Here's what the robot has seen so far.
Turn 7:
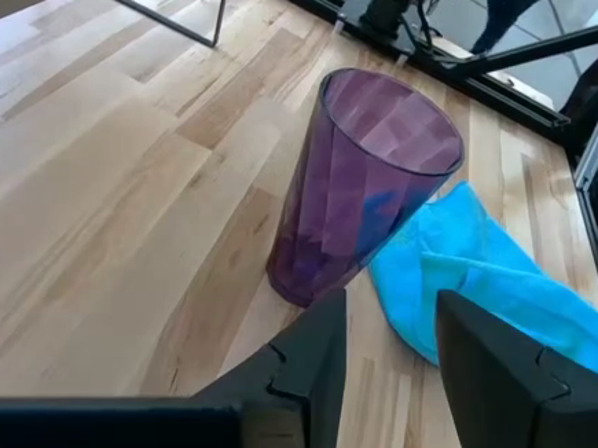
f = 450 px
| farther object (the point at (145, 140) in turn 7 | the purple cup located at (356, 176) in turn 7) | point at (145, 140) in turn 7 |
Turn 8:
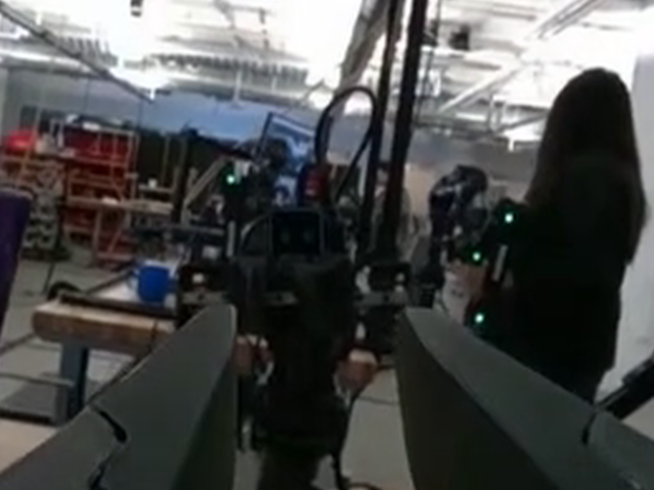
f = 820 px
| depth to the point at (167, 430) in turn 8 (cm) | 7.1 |
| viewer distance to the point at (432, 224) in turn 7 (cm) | 43.2 |
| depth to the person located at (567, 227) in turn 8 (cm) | 191.9 |
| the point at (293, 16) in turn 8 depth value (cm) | 542.6 |
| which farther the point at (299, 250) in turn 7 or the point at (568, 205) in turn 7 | point at (568, 205) in turn 7 |
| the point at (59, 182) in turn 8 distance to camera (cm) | 515.9 |
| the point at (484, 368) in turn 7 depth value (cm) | 7.1 |
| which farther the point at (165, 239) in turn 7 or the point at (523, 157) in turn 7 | point at (523, 157) in turn 7 |
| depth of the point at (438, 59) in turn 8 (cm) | 543.9 |
